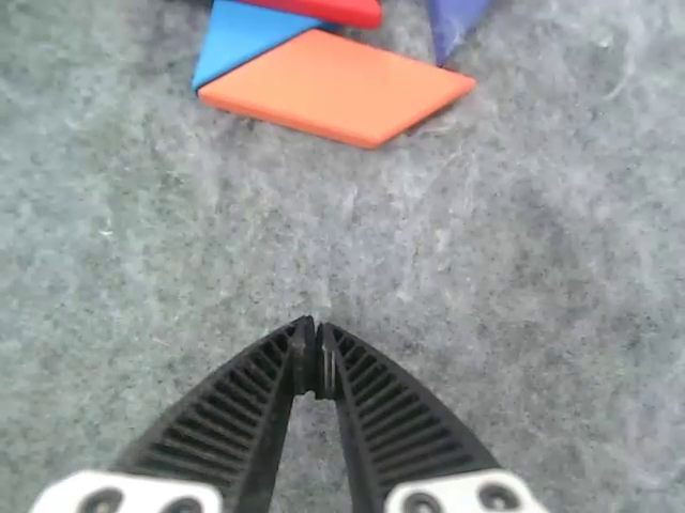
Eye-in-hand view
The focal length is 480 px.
In this photo, of the point at x=348, y=22 and the point at x=669, y=247, the one closer to the camera is the point at x=348, y=22.
The camera's distance to the point at x=632, y=298 is greater than its distance to the point at x=50, y=342 by 3.1 cm.
Of the point at x=604, y=44 and the point at x=112, y=235, the camera is farther from the point at x=604, y=44.
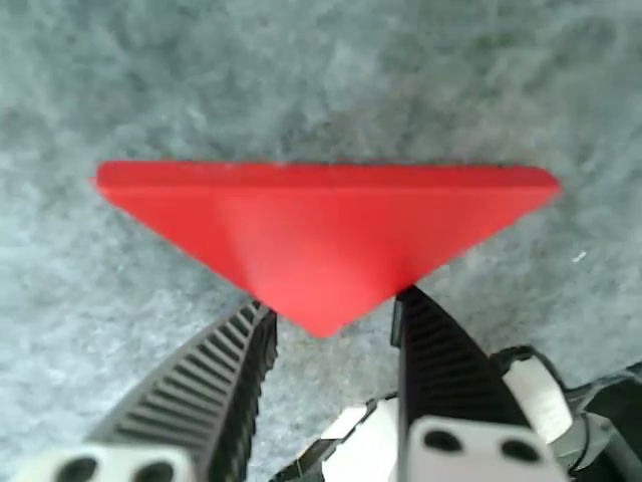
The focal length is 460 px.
In this photo, of the point at x=287, y=41 and the point at x=588, y=248, the one closer to the camera is the point at x=287, y=41.
The camera's distance to the point at x=88, y=307 is greater than its distance to the point at x=304, y=29 by 3.2 cm.
Of the point at x=369, y=92 and the point at x=309, y=465, the camera is farther from the point at x=309, y=465.
